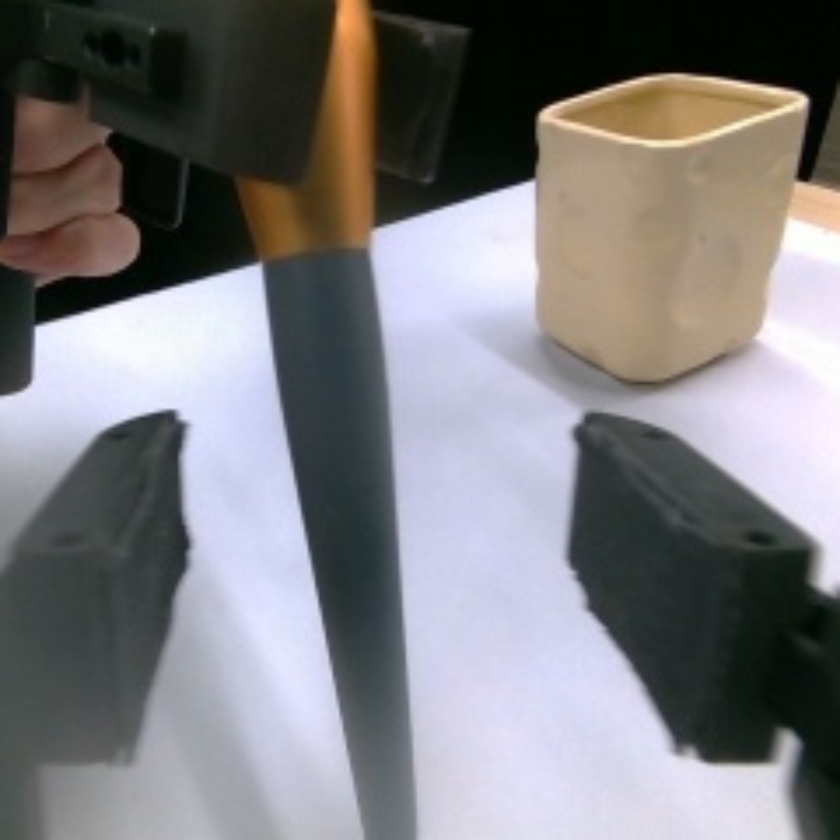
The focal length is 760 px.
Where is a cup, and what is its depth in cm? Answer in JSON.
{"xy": [666, 148], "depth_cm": 26.9}
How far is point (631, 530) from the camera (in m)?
0.08
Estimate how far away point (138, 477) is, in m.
0.08
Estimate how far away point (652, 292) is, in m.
0.30
